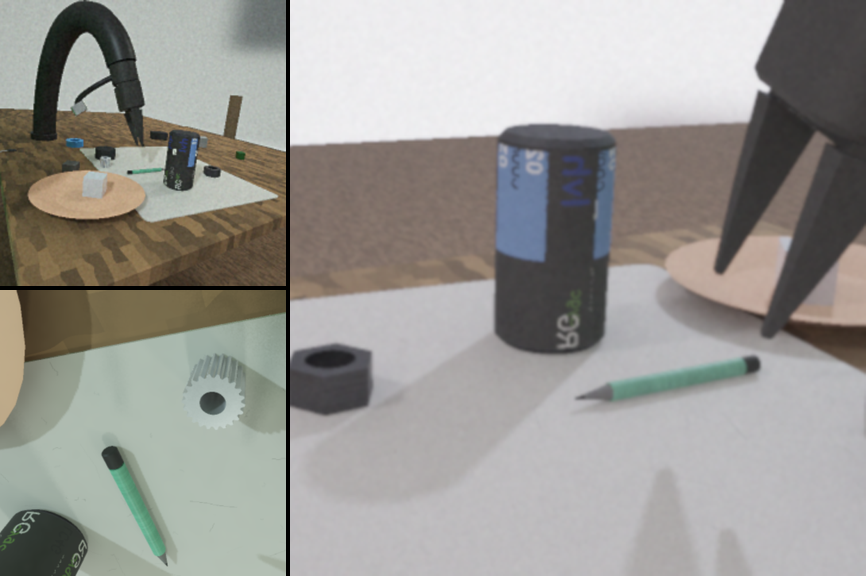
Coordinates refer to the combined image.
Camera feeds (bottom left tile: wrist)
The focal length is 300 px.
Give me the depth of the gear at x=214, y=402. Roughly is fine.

Roughly 0.13 metres from the viewpoint.

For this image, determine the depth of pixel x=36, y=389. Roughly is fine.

The camera is 0.17 metres from pixel x=36, y=389.

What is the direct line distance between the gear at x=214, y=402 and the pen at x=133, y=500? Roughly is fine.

Roughly 0.09 metres.

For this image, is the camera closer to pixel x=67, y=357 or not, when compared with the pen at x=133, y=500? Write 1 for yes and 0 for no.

1

